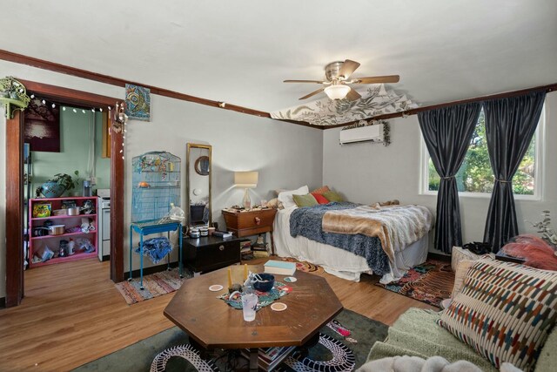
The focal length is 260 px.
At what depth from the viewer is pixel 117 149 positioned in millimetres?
3094

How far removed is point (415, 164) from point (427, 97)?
1.13 metres

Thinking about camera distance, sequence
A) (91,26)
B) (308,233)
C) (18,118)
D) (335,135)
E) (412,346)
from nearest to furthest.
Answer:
(412,346), (91,26), (18,118), (308,233), (335,135)

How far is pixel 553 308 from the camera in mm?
951

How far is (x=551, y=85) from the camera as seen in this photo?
3180 millimetres

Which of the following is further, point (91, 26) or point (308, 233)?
point (308, 233)

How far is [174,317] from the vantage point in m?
1.46

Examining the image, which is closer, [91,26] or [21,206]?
[91,26]

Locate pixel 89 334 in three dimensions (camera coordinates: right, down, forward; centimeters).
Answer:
(-149, 117, 208)

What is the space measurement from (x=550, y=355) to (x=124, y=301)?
305cm

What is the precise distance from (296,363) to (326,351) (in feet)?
0.84

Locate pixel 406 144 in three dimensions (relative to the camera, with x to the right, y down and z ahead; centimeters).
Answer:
(215, -71, 446)

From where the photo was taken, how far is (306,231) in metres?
3.80

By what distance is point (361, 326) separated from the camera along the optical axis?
2.19 m

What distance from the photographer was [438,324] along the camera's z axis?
1380 mm

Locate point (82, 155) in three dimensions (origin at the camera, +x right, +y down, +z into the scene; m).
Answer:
(-3.22, -0.50, 4.34)

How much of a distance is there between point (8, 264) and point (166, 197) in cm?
159

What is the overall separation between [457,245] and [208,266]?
11.5 ft

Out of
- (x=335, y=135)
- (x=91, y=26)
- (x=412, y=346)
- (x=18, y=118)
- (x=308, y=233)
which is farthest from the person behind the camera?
(x=335, y=135)

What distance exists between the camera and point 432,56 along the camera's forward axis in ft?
8.00

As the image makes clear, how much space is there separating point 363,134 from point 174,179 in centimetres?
330

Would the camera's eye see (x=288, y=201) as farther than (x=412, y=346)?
Yes

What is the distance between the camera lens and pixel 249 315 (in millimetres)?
1444
